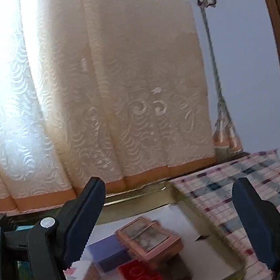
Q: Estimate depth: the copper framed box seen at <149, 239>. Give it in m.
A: 0.196
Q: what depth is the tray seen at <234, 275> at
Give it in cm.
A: 12.4
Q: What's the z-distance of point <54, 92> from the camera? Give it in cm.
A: 36.6
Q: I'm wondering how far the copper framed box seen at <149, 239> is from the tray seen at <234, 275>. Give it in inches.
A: 3.7
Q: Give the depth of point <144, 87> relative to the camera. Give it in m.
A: 0.375
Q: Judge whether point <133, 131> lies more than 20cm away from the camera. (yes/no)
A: yes
